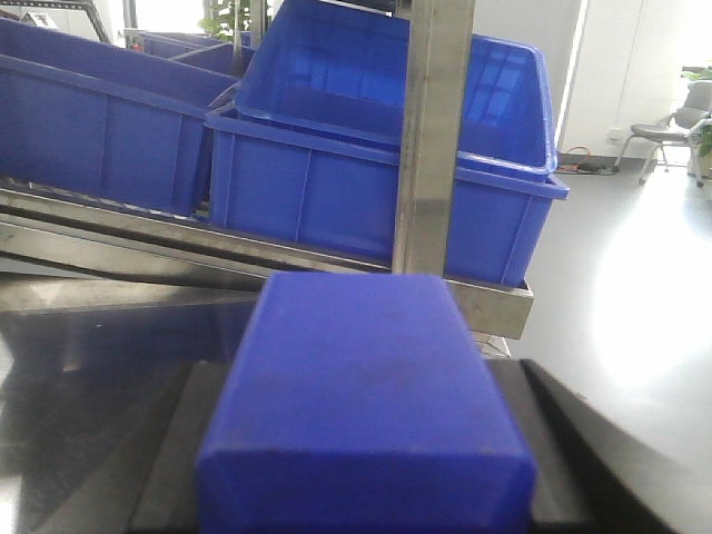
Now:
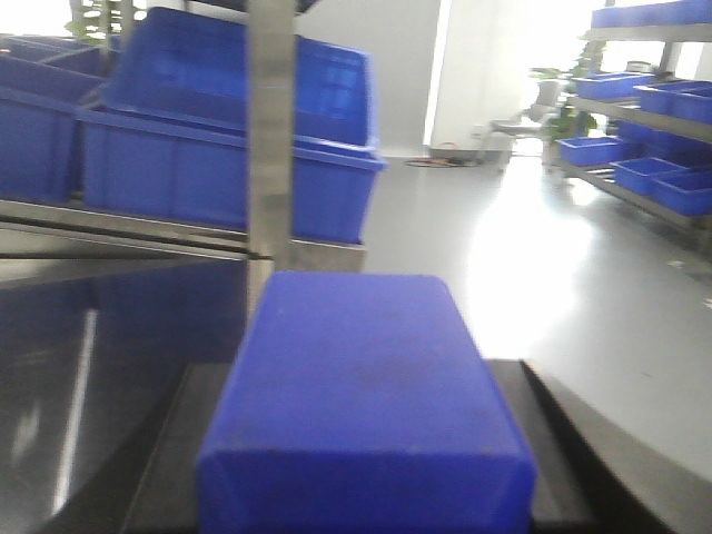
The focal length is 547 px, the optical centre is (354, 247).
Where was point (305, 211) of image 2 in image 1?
[458, 243]
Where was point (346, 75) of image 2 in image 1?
[508, 75]
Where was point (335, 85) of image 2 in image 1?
[492, 87]
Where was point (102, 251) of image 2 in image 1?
[225, 279]
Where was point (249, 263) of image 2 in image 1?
hidden
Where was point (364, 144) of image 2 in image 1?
[540, 164]
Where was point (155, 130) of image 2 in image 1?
[291, 141]
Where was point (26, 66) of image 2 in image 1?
[157, 65]
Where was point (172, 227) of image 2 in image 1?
[303, 254]
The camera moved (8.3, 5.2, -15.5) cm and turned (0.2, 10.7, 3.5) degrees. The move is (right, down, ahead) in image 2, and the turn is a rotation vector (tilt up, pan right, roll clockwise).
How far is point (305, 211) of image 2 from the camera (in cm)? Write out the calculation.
Same point in image 1: (458, 243)
Lens distortion: small
With the camera's turn undone = (458, 243) rotated by (-0.2, -10.7, -3.5) degrees = (354, 242)
Shift in x = 354 - 305 = 49 px
Pixels from centre = 354 - 354 = 0 px
Depth = (focal length · move right - pixels from centre · move ahead) / shift = (547 · 8.3 - 0 · (-15.5)) / 49 = (4540.1 - 0) / 49 = 4540.1 / 49 = 92.7 cm
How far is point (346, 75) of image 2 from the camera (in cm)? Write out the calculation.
Same point in image 1: (508, 75)
Lens distortion: small
With the camera's turn undone = (508, 75) rotated by (-0.2, -10.7, -3.5) degrees = (392, 77)
Shift in x = 392 - 346 = 46 px
Pixels from centre = 392 - 354 = 38 px
Depth = (focal length · move right - pixels from centre · move ahead) / shift = (547 · 8.3 - 38 · (-15.5)) / 46 = (4540.1 - (-589)) / 46 = 5129.1 / 46 = 111.5 cm
